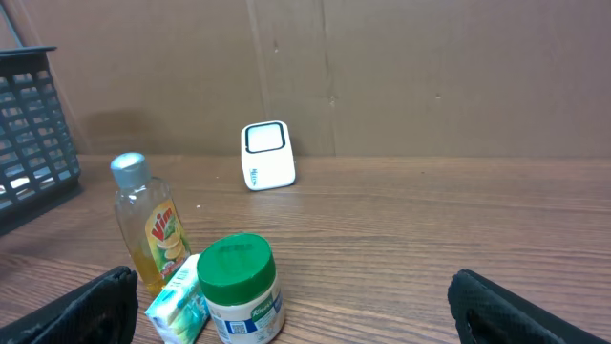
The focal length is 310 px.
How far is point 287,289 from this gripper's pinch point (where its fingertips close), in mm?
262

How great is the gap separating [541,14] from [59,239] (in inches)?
32.13

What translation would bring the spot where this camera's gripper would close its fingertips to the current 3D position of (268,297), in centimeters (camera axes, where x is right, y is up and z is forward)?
(-2.9, -7.4, 17.0)

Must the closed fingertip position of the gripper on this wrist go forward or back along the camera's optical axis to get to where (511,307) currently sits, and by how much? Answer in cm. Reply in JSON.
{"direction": "back", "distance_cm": 2.6}

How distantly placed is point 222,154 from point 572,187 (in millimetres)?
663

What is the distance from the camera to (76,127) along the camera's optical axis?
2.872 ft

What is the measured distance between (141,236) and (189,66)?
0.477m

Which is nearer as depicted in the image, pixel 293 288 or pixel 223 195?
pixel 293 288

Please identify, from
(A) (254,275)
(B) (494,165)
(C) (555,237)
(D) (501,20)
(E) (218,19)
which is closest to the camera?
(A) (254,275)

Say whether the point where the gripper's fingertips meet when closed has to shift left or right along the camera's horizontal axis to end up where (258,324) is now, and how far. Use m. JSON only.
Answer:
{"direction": "left", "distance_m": 0.038}

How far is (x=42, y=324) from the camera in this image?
62 millimetres

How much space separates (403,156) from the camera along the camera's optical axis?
0.613 metres

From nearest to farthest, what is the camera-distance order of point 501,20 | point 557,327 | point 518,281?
point 557,327
point 518,281
point 501,20

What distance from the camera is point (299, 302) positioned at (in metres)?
0.321

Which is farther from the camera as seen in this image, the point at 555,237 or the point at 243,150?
the point at 243,150

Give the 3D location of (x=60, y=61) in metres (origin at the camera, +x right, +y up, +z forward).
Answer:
(-0.623, 0.280, 0.788)

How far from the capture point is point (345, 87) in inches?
23.19

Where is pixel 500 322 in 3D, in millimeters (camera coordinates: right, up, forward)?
(47, -36, 72)

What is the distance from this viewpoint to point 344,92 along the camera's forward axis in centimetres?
59.4

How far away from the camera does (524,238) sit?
364 mm

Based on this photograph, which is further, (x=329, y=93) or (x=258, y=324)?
(x=329, y=93)

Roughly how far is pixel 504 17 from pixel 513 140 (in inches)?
8.03

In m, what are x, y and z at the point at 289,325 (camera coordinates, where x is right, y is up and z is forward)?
(-0.012, -0.149, 0.297)

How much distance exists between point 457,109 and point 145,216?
1.691 ft

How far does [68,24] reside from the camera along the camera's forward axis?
28.72 inches

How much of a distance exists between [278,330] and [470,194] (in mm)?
345

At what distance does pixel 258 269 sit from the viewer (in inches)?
9.94
